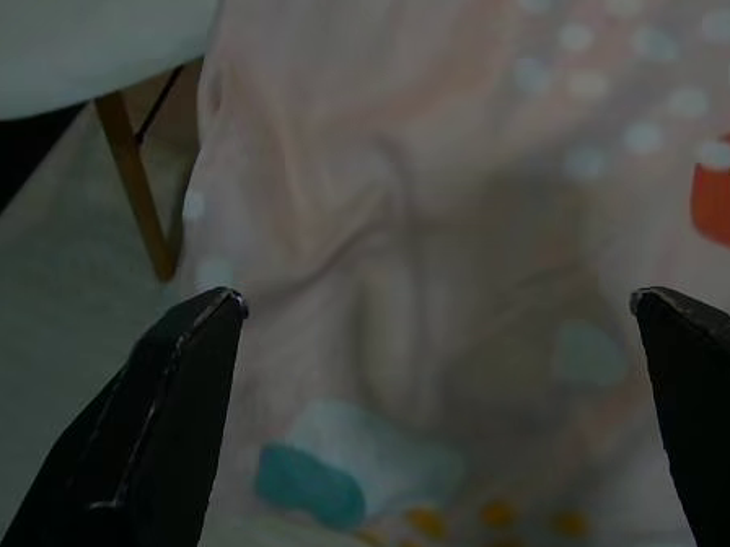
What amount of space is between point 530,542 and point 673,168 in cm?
15.6

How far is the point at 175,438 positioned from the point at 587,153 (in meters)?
0.21

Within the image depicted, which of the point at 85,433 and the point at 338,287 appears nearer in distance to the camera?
the point at 85,433

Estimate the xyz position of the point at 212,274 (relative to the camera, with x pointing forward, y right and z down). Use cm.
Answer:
(23.7, -5.3, 0.0)

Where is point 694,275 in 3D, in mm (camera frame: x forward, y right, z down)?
(235, 120, 1)

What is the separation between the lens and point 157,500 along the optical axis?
0.07 m

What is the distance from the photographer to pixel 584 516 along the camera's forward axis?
258mm

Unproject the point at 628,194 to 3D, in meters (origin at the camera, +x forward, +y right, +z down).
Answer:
(0.241, 0.098, -0.029)

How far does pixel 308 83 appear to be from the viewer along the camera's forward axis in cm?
25.4

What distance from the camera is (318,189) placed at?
0.24 meters

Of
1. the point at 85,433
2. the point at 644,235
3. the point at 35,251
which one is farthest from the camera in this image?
the point at 35,251

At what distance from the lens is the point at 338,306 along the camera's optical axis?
9.55 inches

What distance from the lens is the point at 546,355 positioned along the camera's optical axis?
0.24 m

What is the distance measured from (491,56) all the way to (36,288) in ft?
2.67

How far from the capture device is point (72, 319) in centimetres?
87.7

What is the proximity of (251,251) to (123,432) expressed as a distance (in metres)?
0.17

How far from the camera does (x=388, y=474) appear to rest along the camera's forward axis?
0.822ft

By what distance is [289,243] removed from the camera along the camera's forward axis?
24.1 centimetres

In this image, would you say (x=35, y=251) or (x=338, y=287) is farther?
(x=35, y=251)

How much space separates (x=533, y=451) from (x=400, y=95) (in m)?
0.14

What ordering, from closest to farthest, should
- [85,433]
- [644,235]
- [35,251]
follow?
[85,433], [644,235], [35,251]

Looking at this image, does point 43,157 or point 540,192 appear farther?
point 43,157

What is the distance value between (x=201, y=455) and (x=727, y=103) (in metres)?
0.24
